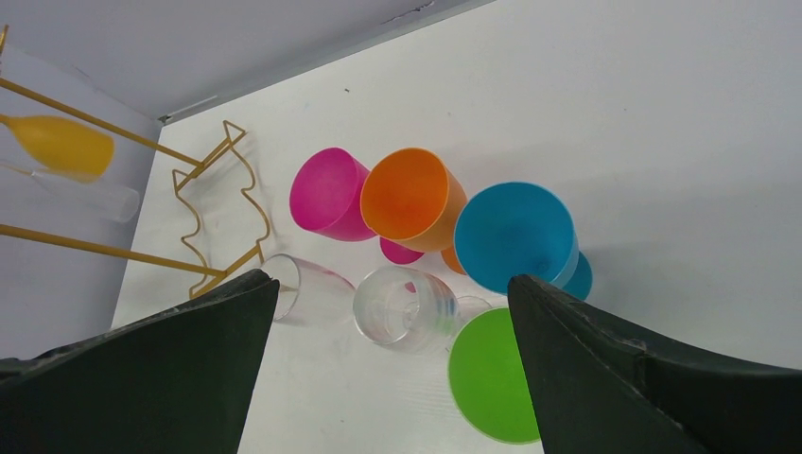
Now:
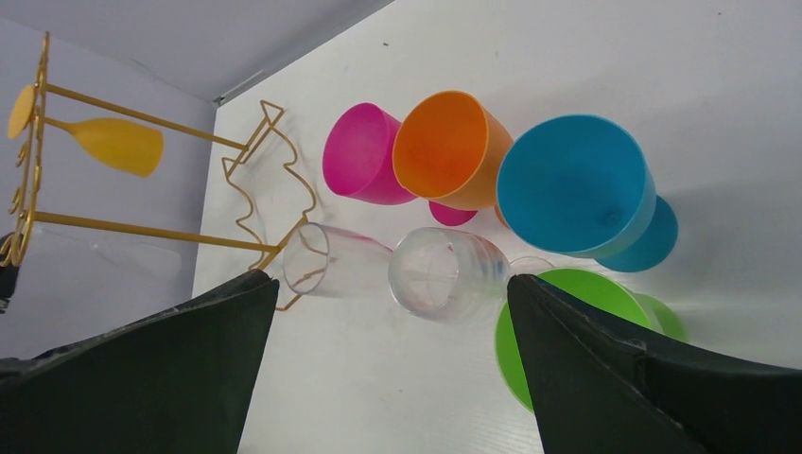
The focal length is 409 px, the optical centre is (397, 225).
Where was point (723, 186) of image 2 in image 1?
[628, 247]
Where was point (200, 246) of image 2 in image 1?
[130, 264]
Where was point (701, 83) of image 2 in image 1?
[613, 162]
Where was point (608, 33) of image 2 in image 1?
[544, 111]
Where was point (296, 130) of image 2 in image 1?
[255, 155]
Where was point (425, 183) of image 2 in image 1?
[390, 226]
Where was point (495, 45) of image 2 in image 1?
[449, 106]
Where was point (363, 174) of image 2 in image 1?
[328, 211]
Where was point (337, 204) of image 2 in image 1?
[291, 235]
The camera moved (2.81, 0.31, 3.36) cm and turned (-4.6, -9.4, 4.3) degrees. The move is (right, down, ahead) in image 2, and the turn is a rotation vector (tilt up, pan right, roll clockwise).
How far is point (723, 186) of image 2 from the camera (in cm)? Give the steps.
Match in image 1: (628, 247)
Lens distortion: small
Corrected for the turn = (628, 247) rotated by (4.6, 9.4, -4.3) degrees = (727, 193)
Disparity in y = 193 - 186 = 7 px, too small to triangulate
Depth by eye ~ 31.9 cm
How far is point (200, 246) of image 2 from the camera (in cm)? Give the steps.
Match in image 1: (130, 264)
Lens distortion: small
Corrected for the turn = (130, 264) rotated by (4.6, 9.4, -4.3) degrees = (220, 245)
Disparity in x = 220 - 200 = 20 px
Pixels from centre = 220 - 397 = -177 px
Depth = (focal length * move right - pixels from centre * move ahead) / disparity = (409 * 2.81 - (-177) * 3.36) / 20 = (1149.29 - (-594.72)) / 20 = 1744.01 / 20 = 87.2 cm
